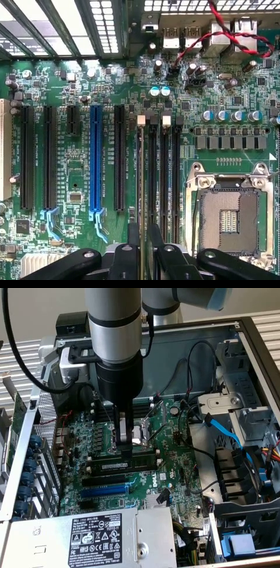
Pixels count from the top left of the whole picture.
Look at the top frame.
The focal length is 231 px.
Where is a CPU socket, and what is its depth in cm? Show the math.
Position in the image: (228, 216)
Opposite edges: (185, 215), (273, 216)
Size in pixels = sqrt((273 - 185)^2 + (216 - 215)^2) = 88 px
Real size ≈ 7.6 cm
Distance from the camera = focal length * real size / size in pixels = 231 * 7.6 / 88 = 19.9 cm
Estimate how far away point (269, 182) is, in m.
0.20
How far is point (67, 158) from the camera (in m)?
0.20
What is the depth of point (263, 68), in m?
0.20
